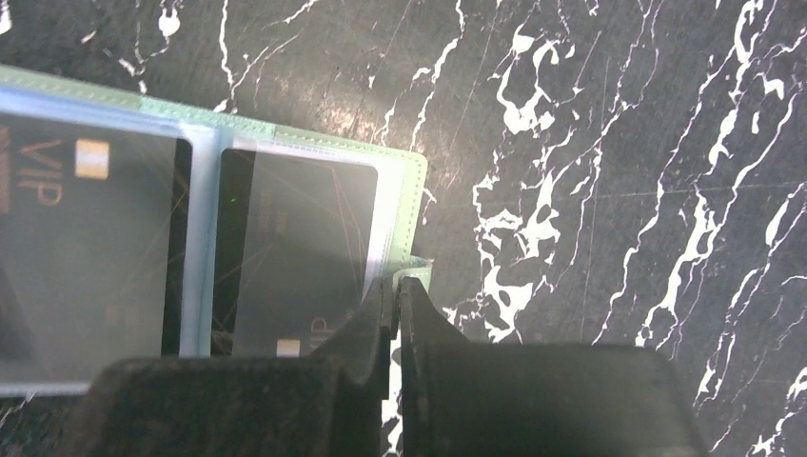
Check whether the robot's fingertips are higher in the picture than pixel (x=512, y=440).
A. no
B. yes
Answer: B. yes
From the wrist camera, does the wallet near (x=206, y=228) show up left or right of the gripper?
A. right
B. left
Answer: B. left
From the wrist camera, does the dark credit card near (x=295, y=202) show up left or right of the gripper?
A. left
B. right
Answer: A. left
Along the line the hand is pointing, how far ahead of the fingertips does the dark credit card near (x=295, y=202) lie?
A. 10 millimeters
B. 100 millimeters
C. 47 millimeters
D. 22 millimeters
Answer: D. 22 millimeters
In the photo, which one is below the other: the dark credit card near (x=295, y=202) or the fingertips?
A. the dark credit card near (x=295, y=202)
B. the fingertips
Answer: B. the fingertips
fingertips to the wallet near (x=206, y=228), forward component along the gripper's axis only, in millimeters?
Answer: 12 millimeters
